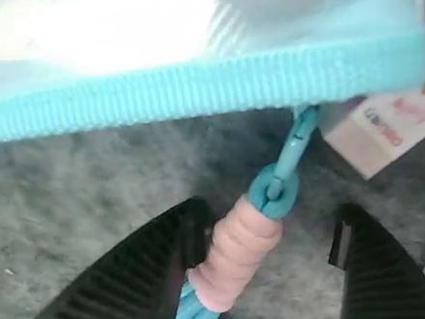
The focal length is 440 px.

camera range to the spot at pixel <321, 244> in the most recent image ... 135 millimetres
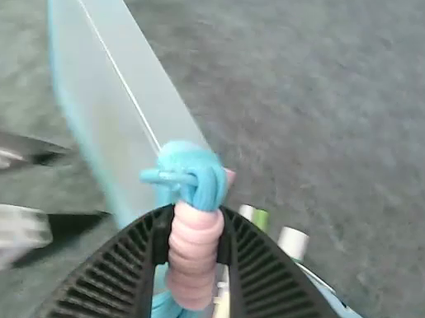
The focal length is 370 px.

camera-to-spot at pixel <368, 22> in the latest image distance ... 377 millimetres
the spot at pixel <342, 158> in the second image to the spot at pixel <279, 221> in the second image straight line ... 86 millimetres
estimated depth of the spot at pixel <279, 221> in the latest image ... 318 millimetres
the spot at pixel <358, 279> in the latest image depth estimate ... 316 millimetres
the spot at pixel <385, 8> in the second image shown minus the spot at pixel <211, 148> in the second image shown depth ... 61 millimetres
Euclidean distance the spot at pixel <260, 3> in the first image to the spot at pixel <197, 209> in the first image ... 57 millimetres
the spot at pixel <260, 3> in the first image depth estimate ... 100 millimetres
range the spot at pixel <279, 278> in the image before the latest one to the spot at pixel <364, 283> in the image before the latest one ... 50 millimetres
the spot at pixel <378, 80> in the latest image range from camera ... 364 millimetres
